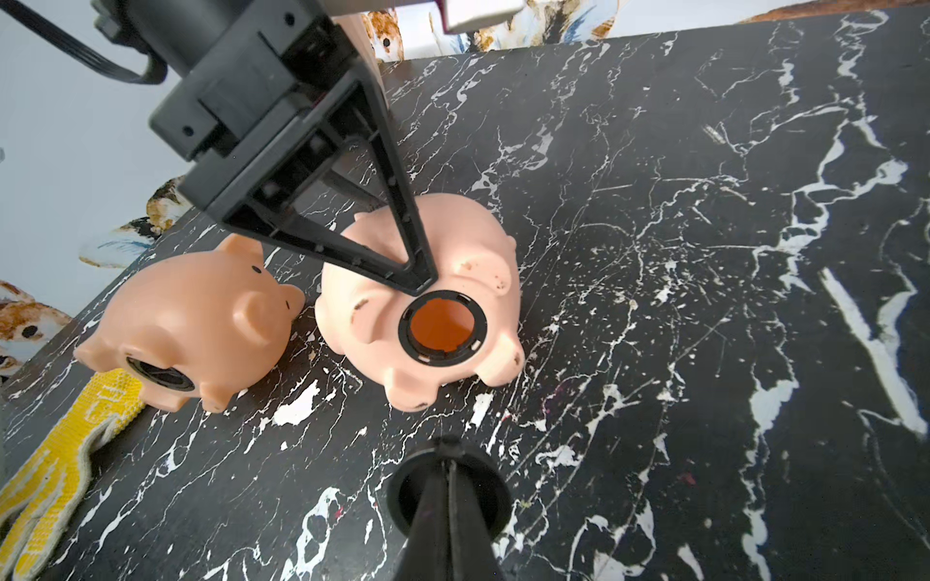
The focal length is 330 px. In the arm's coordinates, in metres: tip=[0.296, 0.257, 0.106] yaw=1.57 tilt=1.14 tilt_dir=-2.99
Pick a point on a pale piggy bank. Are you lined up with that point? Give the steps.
Pale piggy bank: pixel (195, 323)
Where the gripper would land if it went straight down: (453, 479)
Error right in the picture: about -0.180 m
Error up in the picture: about 0.095 m
Picture right, in the arm's axes = (cos(yaw), sin(yaw)) = (cos(1.57), sin(1.57)) = (0.001, 1.000)
Picture up, in the arm's axes = (-sin(yaw), cos(yaw)) = (-1.000, 0.001)
Move = error right * picture right + error up * picture up = -0.180 * (0.001, 1.000) + 0.095 * (-1.000, 0.001) = (-0.095, -0.180) m
New position = tip + move = (0.296, 0.257) + (-0.095, -0.180) = (0.201, 0.077) m
Length of the move = sqrt((-0.095)^2 + (-0.180)^2) = 0.204 m
Lined up (within 0.02 m)? 0.204 >= 0.02, so no
